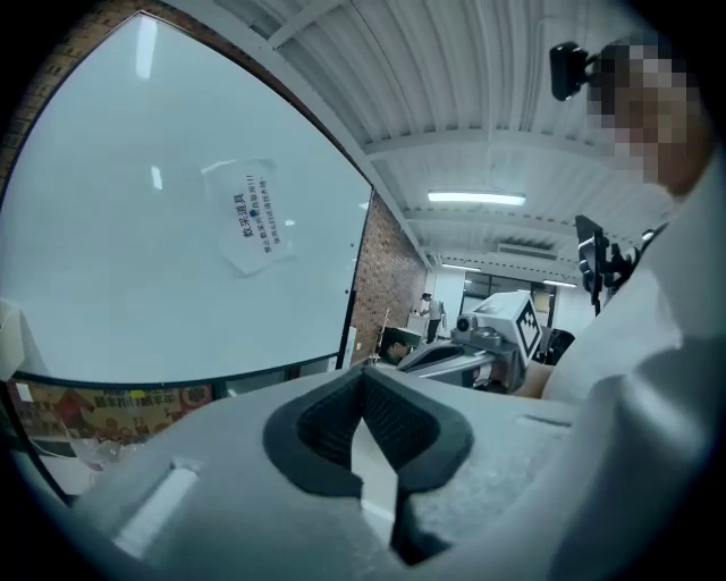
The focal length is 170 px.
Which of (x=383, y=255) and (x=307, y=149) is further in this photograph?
(x=383, y=255)

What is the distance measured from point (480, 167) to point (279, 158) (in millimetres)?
2414

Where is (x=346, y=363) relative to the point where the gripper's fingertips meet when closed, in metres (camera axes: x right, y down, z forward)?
(-0.147, 0.556, 1.218)

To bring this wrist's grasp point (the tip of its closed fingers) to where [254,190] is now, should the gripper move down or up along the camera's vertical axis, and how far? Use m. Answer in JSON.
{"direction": "up", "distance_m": 0.319}

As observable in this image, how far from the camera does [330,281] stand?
69.1 cm

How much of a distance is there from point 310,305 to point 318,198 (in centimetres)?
39.5

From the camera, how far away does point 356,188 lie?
0.732 meters

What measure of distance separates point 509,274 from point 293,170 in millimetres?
6452

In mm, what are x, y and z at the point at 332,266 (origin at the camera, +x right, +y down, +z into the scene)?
(-125, -94, 687)

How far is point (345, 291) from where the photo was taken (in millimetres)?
779

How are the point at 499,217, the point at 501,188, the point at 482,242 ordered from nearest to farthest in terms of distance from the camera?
1. the point at 501,188
2. the point at 499,217
3. the point at 482,242

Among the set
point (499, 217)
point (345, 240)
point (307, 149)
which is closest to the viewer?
point (307, 149)

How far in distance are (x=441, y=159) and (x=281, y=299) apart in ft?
7.930

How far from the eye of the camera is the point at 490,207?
7.895 ft

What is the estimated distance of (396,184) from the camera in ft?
8.204

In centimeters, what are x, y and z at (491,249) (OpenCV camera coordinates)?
(319.6, -100.2, 364.0)

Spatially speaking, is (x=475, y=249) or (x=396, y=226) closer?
(x=396, y=226)

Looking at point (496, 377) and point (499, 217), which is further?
point (499, 217)

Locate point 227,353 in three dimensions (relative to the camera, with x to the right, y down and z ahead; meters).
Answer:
(-0.370, 0.175, 0.378)

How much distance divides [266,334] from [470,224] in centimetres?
392.1

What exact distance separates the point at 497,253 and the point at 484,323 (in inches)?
182.21

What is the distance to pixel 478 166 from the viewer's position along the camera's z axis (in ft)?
5.390

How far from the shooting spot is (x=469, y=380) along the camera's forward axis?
0.149 metres

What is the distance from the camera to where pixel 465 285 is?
16.973ft

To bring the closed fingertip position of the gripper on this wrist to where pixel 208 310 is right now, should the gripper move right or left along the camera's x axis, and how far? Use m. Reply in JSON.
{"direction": "left", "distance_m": 0.384}

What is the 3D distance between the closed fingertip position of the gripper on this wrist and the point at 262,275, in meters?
0.456

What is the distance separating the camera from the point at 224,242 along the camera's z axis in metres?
0.342
